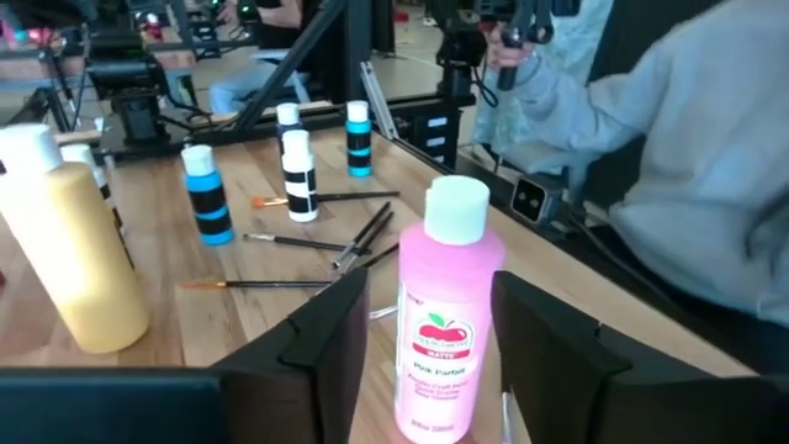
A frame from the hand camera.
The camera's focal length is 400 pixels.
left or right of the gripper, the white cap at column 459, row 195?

Right.

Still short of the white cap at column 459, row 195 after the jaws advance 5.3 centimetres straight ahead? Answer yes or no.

Yes.

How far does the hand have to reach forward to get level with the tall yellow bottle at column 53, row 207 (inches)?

Approx. 5 inches.

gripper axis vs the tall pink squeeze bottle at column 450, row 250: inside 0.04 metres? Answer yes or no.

Yes.

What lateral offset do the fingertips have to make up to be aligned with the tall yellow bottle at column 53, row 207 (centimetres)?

Left: 22 centimetres.

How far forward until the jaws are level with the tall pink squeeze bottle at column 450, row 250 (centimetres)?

Approx. 6 centimetres.

